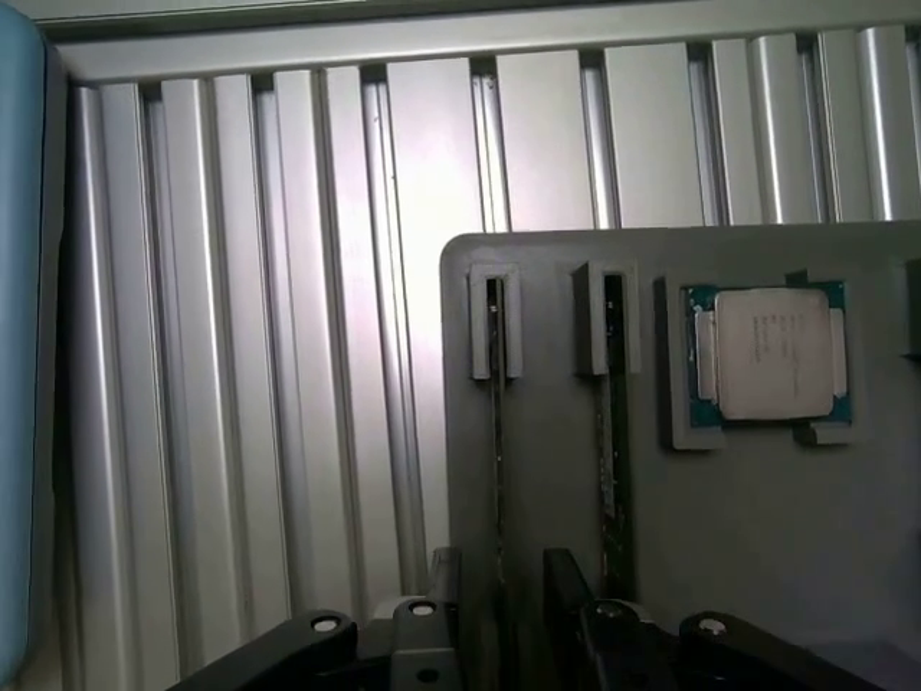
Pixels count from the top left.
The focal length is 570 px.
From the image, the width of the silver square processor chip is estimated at 3.9 cm.
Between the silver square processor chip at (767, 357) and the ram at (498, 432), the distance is 9.0 cm.
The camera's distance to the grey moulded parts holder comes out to 19.2 cm.
